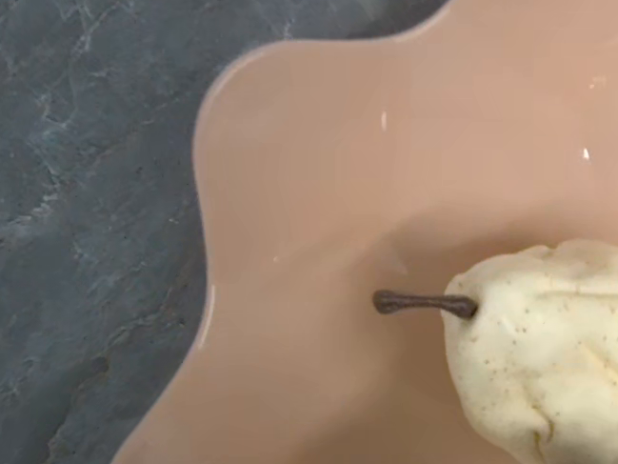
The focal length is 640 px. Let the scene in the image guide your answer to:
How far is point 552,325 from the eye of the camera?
13.3cm

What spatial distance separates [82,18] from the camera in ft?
0.83

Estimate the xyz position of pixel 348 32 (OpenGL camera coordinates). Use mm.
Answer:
(16, 62, -235)

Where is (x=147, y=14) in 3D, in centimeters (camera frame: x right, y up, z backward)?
(-4.7, 6.4, -25.0)

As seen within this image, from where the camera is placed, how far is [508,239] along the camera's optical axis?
19.4 cm

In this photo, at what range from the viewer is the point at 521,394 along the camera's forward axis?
0.443 ft

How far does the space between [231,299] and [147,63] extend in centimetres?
10.1

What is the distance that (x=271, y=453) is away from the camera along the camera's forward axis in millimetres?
179

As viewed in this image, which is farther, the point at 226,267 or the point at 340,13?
the point at 340,13

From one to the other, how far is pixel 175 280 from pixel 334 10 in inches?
3.91

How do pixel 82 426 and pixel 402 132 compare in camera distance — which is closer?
pixel 402 132

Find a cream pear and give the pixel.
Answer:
[573, 355]

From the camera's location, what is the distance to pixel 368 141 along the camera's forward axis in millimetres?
183

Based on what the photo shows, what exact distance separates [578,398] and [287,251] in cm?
8.6

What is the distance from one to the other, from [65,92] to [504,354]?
0.17m

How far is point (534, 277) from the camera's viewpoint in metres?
0.14

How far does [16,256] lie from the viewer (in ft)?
0.79
